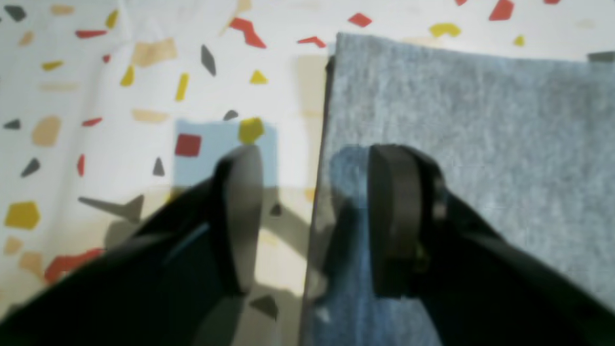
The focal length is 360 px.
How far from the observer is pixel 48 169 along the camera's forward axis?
0.499 ft

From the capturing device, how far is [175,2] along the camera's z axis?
17.7cm

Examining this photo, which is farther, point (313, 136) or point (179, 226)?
point (313, 136)

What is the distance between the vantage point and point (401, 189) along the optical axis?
0.085 metres

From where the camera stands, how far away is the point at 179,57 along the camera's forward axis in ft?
0.546

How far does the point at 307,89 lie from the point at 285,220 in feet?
0.191

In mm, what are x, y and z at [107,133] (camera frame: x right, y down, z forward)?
(-85, -16, 156)

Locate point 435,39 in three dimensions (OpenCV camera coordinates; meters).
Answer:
(0.058, -0.059, 0.160)

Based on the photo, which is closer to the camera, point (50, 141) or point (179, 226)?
point (179, 226)

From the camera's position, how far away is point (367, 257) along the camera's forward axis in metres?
0.132

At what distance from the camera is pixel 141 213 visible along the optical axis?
0.466ft

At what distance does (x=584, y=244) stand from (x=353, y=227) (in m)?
0.087

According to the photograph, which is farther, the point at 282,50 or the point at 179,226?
the point at 282,50

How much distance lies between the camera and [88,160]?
152 millimetres

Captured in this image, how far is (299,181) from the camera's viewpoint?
143 millimetres

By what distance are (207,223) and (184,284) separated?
15 mm

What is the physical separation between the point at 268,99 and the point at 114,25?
0.278ft

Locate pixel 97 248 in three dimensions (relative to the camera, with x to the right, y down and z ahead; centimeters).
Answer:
(-8.1, 2.9, 13.9)

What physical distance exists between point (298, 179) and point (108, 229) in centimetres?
7.7

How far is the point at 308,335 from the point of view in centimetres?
12.4

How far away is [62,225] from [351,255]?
0.374 ft
